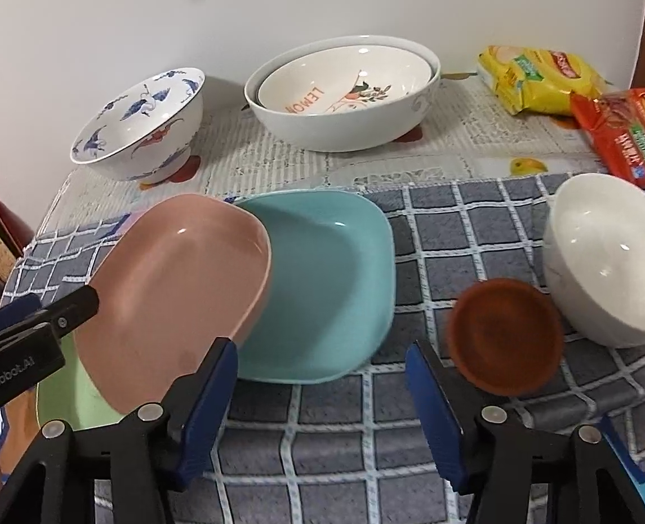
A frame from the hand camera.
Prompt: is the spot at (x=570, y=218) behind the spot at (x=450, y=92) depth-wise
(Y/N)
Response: N

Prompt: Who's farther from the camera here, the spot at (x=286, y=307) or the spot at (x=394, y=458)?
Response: the spot at (x=286, y=307)

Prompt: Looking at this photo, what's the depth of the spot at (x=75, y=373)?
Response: 23.1 centimetres

